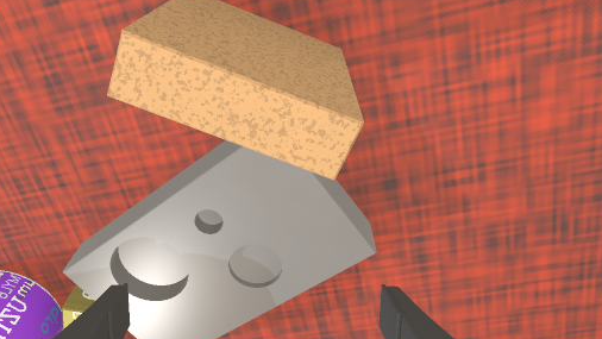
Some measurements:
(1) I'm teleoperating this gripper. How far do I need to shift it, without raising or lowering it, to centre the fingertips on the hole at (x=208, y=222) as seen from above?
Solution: about 62 mm
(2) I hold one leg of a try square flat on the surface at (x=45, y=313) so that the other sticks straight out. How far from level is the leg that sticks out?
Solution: about 0°
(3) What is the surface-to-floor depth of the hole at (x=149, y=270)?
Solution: about 14 mm
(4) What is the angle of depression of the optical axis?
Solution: about 64°
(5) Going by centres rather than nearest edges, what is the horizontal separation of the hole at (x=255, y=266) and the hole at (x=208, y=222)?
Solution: about 35 mm
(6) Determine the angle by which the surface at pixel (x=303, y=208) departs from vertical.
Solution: about 90°
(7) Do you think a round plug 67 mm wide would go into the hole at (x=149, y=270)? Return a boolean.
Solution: false
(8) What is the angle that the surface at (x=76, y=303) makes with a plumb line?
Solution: about 1°
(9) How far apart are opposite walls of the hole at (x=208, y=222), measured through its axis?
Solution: about 15 mm
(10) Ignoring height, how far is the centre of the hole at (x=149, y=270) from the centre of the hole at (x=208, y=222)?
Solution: about 47 mm
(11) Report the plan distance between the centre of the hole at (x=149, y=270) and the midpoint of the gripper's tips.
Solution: about 108 mm
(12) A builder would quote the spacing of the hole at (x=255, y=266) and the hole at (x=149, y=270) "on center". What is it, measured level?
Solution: about 58 mm
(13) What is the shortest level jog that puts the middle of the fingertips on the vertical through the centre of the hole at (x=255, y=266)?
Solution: about 79 mm
